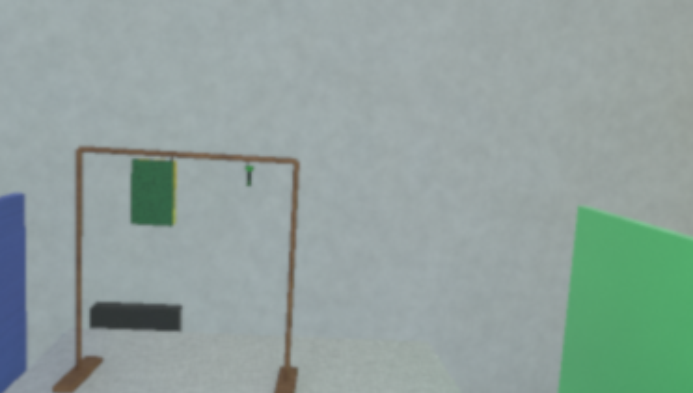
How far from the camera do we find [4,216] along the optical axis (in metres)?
1.431

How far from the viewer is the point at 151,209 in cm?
124.8

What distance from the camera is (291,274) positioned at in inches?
49.41

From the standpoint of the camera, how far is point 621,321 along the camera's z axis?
1.375 metres
